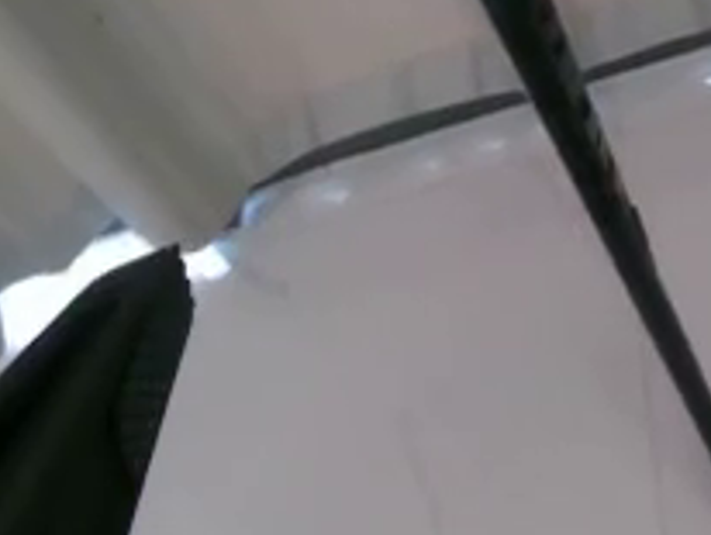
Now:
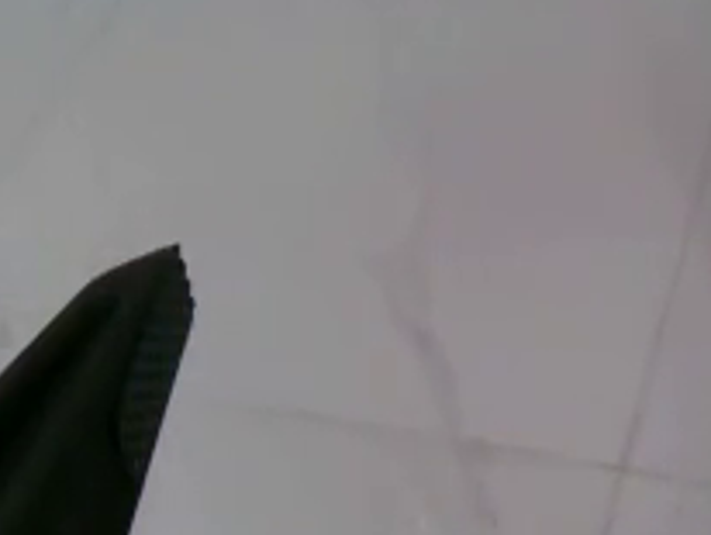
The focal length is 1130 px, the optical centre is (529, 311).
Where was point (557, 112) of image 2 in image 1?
[511, 398]
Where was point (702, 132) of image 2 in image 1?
[635, 378]
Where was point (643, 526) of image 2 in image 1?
out of view
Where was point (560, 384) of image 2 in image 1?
out of view
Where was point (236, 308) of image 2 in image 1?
out of view
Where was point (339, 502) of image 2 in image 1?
out of view
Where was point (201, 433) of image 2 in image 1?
out of view
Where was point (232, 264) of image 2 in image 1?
out of view
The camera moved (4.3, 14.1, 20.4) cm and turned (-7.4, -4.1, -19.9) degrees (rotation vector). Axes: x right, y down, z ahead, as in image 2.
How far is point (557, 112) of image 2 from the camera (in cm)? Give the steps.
Same point in image 1: (511, 398)
Lens distortion: small
Without the rotation = (511, 398) rotated by (7.4, 4.1, 19.9) degrees = (587, 257)
Parallax in y = 257 - 112 = 145 px
Pixels from centre = 257 - 311 = -54 px
Depth = (focal length * move down - pixels from centre * move ahead) / parallax = (1130 * 14.1 - (-54) * 20.4) / 145 = (15933 - (-1101.6)) / 145 = 17034.6 / 145 = 117.5 cm
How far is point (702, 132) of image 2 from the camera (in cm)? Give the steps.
Same point in image 1: (635, 378)
Lens distortion: small
Without the rotation = (635, 378) rotated by (7.4, 4.1, 19.9) degrees = (711, 281)
Parallax in y = 281 - 132 = 149 px
Pixels from centre = 281 - 311 = -30 px
Depth = (focal length * move down - pixels from centre * move ahead) / parallax = (1130 * 14.1 - (-30) * 20.4) / 149 = (15933 - (-612)) / 149 = 16545 / 149 = 111.0 cm
